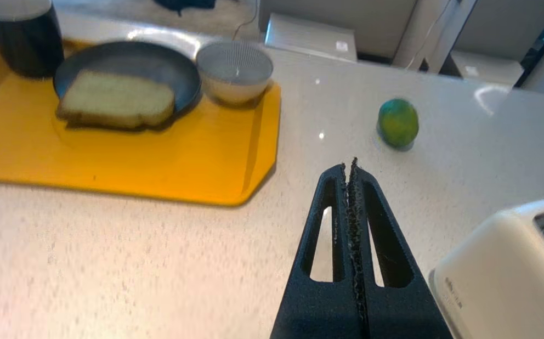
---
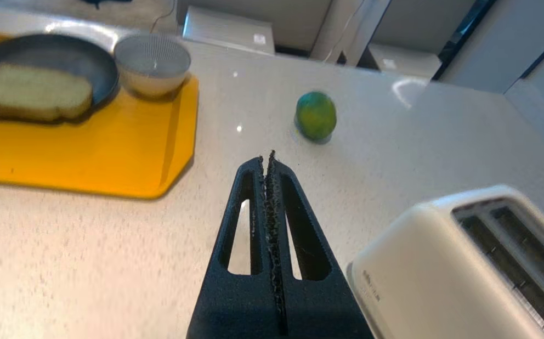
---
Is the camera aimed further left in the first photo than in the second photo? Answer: yes
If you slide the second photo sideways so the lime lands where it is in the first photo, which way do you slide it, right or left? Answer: right
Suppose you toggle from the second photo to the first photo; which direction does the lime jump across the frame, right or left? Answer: right
